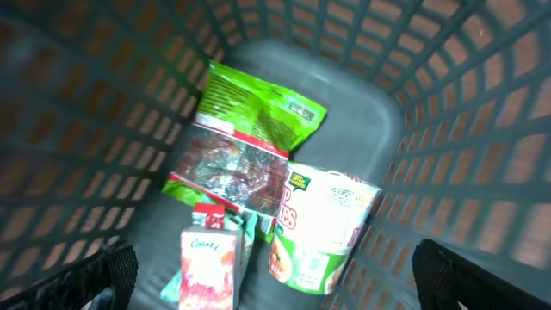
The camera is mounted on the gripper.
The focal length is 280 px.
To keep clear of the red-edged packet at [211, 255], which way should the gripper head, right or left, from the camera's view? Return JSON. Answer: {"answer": "right"}
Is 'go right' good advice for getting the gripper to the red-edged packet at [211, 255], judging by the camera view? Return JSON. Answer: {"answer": "no"}
